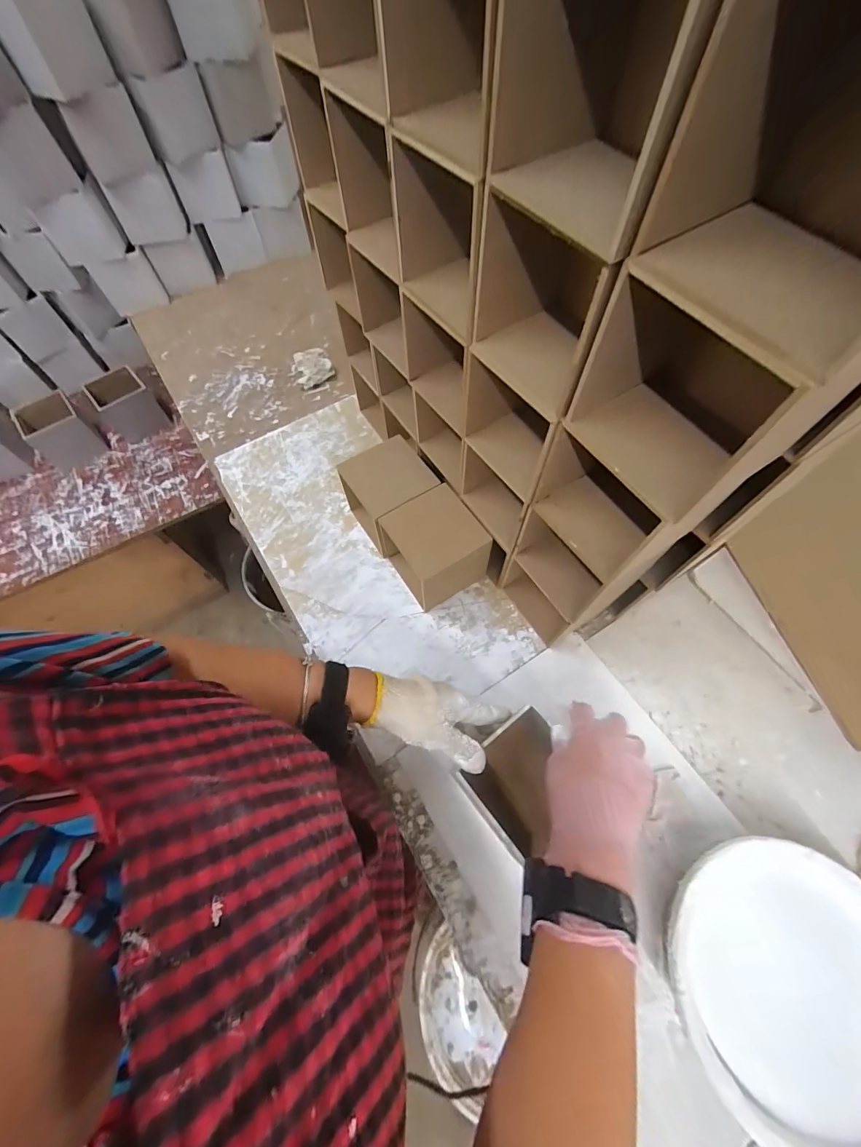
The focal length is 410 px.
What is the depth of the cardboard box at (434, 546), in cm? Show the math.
Opposite edges: (408, 501), (467, 588)
Real size ~ 15.0 cm
Size in the image = sqrt((467 - 408)**2 + (588 - 501)**2) = 105 px
Depth = focal length * real size / size in the image = 410 * 15.0 / 105 = 58.6 cm
